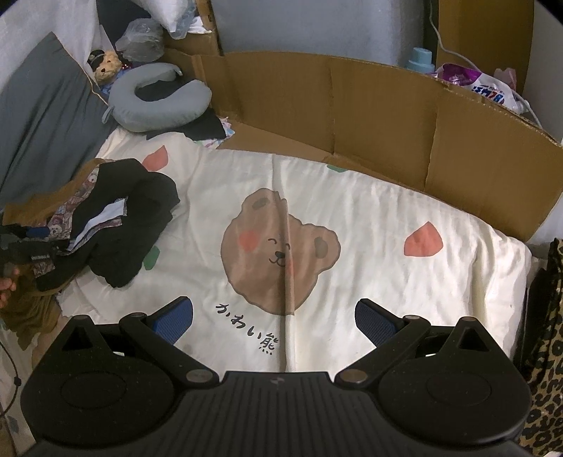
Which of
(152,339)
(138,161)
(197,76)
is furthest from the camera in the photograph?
(197,76)

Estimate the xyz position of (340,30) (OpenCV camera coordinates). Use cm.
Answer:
(11.7, -39.6, 37.1)

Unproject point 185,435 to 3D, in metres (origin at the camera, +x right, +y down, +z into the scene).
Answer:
(-0.017, 0.036, 0.037)

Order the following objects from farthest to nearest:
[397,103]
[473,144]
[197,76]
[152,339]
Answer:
1. [197,76]
2. [397,103]
3. [473,144]
4. [152,339]

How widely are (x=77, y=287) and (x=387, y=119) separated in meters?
0.670

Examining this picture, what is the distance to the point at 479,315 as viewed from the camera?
26.7 cm

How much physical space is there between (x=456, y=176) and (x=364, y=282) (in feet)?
0.819

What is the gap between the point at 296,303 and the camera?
0.340 meters

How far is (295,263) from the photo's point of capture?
0.378 meters

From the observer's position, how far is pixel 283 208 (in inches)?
17.16

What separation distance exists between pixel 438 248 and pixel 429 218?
6.0 centimetres

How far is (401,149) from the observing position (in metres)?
0.424

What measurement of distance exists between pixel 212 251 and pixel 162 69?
61.4cm

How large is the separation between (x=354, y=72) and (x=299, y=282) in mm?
366

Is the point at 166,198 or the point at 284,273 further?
the point at 166,198

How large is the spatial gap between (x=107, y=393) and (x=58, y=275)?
1.665 ft

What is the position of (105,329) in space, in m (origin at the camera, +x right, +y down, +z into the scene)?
(-0.061, 0.032, 0.075)

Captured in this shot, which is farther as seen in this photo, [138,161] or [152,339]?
[138,161]

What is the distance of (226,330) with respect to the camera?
33.2 centimetres

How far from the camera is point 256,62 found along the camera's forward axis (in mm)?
507

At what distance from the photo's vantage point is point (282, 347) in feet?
1.010

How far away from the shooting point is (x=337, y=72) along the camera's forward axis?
403mm
